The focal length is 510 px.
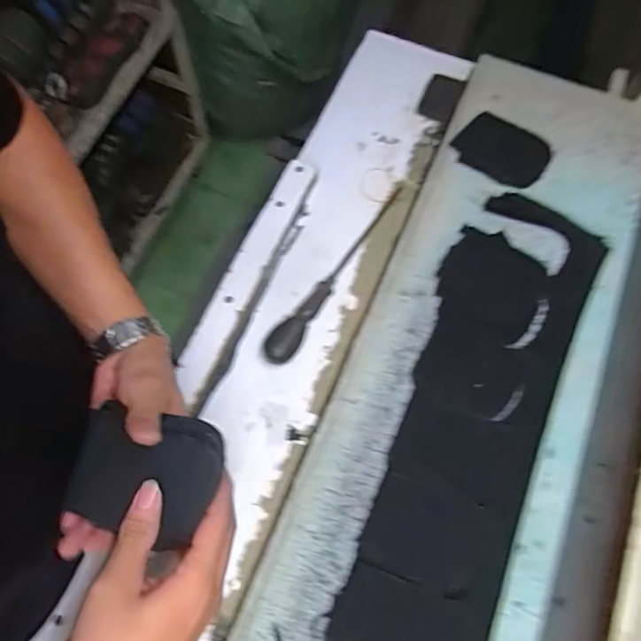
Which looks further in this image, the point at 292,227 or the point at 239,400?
the point at 292,227

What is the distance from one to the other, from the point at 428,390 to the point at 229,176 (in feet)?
5.10

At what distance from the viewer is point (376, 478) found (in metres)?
0.48

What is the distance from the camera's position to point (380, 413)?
507mm

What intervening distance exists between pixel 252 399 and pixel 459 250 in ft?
0.93

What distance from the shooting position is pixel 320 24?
121.5 centimetres

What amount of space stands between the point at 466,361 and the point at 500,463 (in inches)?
4.11

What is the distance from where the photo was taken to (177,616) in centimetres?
30.6

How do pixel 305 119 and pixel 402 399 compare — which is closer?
pixel 402 399

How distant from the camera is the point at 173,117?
1745 millimetres

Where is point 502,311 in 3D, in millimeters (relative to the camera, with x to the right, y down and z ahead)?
(196, -10, 544)

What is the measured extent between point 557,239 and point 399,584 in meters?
0.40

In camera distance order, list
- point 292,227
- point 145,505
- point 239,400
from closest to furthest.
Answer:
point 145,505 → point 239,400 → point 292,227

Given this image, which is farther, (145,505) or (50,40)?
(50,40)

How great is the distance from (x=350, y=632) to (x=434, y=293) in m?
0.34

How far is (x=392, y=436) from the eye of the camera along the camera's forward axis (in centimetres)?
49.9

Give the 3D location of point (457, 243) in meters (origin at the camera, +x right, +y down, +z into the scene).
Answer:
(0.157, -0.089, 0.580)

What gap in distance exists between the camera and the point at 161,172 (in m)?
1.84

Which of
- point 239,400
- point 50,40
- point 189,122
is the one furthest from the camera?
point 189,122

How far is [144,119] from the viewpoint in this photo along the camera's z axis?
1756mm

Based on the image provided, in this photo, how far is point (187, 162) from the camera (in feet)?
6.05

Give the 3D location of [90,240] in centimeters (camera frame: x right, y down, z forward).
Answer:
(-19.2, -6.7, 42.3)

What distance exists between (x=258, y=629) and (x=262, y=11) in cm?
125.0
